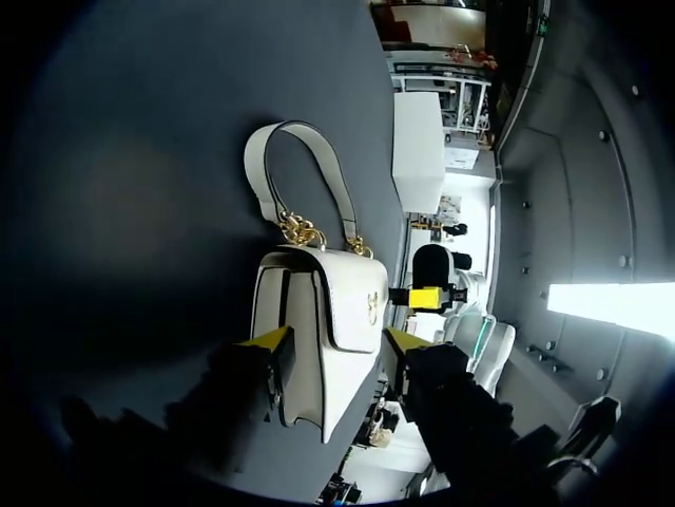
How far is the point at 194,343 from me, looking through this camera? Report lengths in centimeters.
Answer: 9.5 cm
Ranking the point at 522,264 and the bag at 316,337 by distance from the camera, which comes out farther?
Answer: the point at 522,264
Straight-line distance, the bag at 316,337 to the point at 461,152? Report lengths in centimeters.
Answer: 537.4 cm
